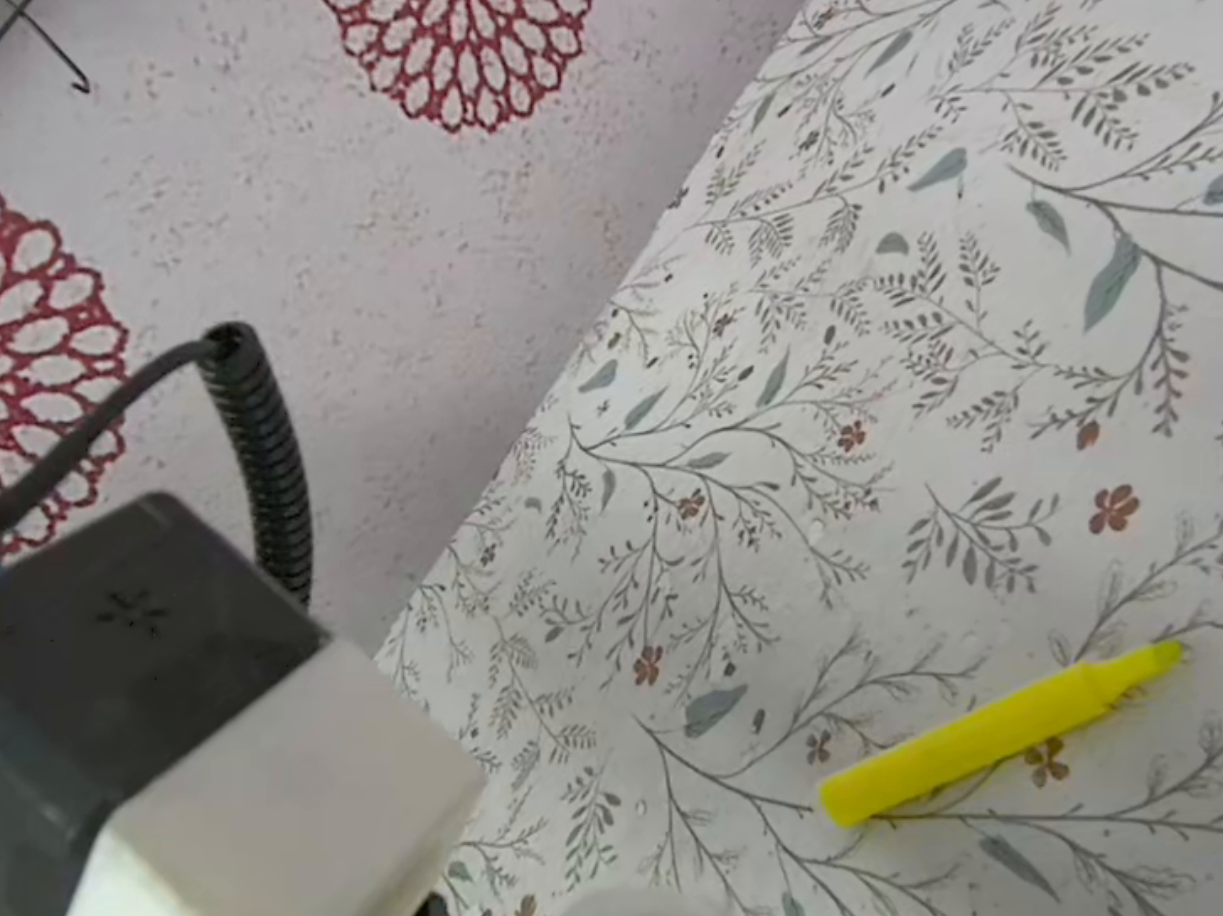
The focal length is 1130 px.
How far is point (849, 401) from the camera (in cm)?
48.4
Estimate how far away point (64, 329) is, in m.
0.640
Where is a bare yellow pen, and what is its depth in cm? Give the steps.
Position in the image: (1070, 699)
Edge pixels: (824, 809), (1181, 649)
Apparent size = sqrt((1181 - 824)^2 + (809 - 649)^2) = 391 px
Physical size: about 11.8 cm
Depth = focal length * physical size / apparent size = 1130 * 11.8 / 391 = 34.1 cm
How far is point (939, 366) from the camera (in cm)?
45.6
